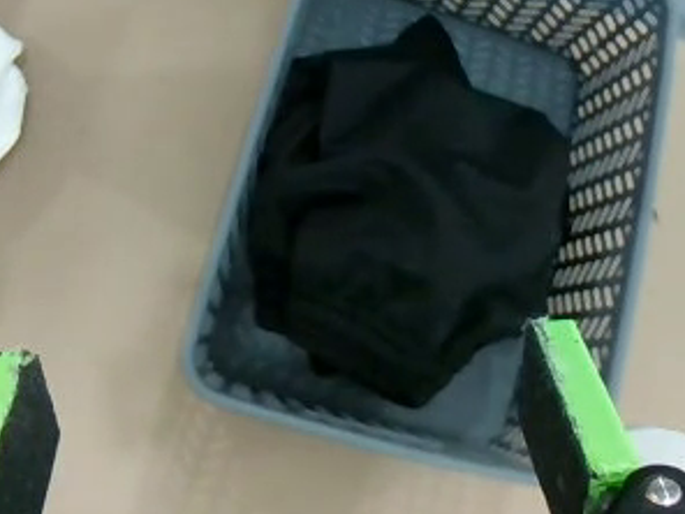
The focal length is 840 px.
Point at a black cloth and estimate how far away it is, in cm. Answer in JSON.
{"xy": [408, 195], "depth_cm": 40.4}
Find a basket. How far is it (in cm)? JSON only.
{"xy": [558, 28], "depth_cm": 55.7}
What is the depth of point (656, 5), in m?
0.48
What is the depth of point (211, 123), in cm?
54.4
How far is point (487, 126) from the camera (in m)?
0.46
